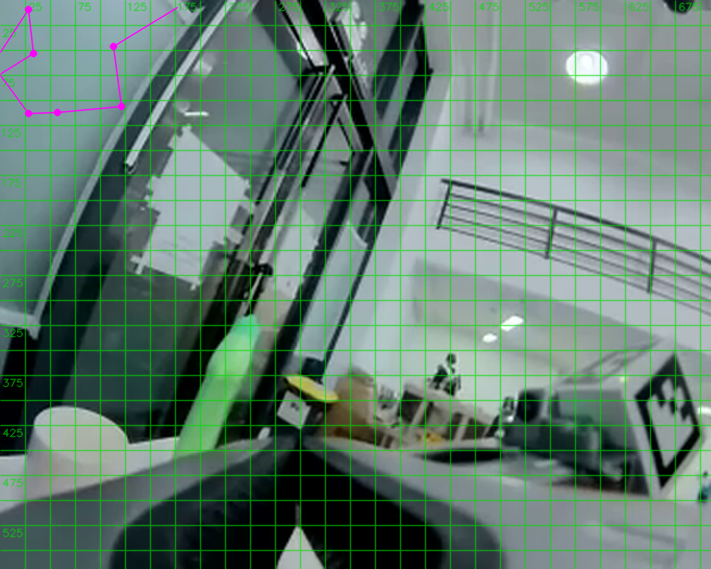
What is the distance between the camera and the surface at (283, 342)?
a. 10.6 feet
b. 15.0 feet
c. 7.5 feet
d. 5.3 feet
c.
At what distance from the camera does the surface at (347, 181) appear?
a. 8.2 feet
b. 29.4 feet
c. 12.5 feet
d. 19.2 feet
a.
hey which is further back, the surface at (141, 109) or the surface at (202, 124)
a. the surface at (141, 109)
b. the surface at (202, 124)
b.
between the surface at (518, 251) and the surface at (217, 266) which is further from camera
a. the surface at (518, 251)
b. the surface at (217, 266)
a.
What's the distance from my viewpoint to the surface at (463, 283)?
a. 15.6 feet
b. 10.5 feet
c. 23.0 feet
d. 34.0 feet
a.
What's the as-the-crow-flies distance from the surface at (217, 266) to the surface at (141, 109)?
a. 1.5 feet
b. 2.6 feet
b.
